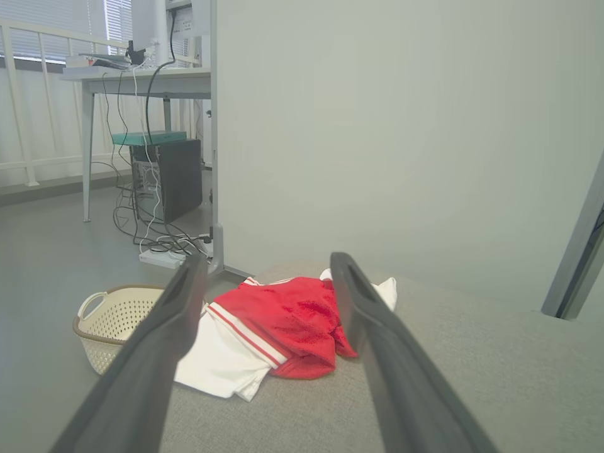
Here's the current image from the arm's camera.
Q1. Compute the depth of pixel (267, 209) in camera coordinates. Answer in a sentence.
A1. From the lens, pixel (267, 209) is about 1.021 meters away.

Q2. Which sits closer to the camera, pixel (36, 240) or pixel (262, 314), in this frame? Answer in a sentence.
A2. Comparing pixel (36, 240) with pixel (262, 314), the nearer to the camera is pixel (262, 314).

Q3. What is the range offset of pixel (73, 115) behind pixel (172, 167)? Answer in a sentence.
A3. Pixel (73, 115) sits deeper in the scene than pixel (172, 167), by 0.509 meters.

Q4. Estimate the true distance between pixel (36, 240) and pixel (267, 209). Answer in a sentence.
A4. The distance separating pixel (36, 240) and pixel (267, 209) is roughly 1.342 meters.

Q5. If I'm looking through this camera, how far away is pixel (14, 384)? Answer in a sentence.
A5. Pixel (14, 384) has a depth from the camera of 0.670 meters.

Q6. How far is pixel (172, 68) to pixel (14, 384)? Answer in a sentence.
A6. From pixel (172, 68) to pixel (14, 384) it is 1.088 meters.

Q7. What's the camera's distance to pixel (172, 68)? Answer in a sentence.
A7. The image puts pixel (172, 68) at a depth of 1.096 meters.

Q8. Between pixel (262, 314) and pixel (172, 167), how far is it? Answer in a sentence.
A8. The Euclidean distance from pixel (172, 167) to pixel (262, 314) measures 1.706 meters.

